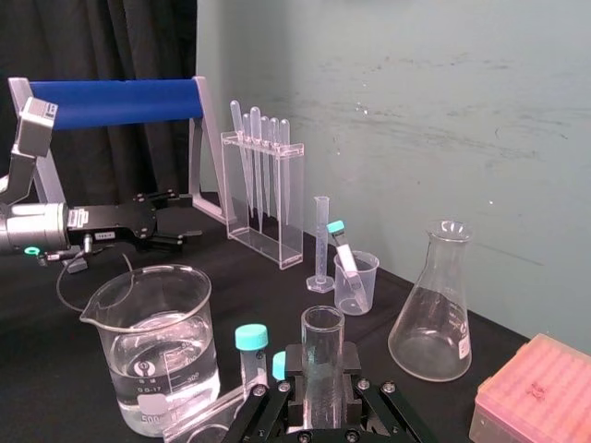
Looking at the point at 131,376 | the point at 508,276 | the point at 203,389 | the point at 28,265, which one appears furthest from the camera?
the point at 508,276

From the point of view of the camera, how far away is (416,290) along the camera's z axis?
360 mm

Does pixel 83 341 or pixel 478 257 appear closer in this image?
pixel 83 341

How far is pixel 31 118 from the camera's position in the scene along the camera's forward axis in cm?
32.4

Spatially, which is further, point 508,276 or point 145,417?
point 508,276

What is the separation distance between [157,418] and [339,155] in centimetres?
77.5

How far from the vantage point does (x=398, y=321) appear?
1.254 ft

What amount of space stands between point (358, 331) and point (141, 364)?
251mm

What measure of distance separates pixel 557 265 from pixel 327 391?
0.63m

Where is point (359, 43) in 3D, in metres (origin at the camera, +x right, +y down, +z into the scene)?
(0.136, -0.413, 0.811)

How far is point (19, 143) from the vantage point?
1.092ft

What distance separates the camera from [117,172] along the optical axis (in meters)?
1.07

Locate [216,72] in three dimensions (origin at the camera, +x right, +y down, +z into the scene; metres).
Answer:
(-0.305, -0.573, 1.335)

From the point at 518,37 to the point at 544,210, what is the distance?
28.4cm

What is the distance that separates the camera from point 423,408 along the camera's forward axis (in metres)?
0.34

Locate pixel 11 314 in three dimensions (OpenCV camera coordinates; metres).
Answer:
(-0.372, 0.112, 0.466)

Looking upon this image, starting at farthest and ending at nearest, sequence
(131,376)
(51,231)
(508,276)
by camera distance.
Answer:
(508,276)
(51,231)
(131,376)

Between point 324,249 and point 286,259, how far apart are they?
9.2cm

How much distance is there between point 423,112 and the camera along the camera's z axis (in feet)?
2.41

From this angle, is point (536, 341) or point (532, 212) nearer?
point (536, 341)

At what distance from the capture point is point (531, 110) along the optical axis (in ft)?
1.92

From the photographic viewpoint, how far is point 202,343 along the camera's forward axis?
0.30m

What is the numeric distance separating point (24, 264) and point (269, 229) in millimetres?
408
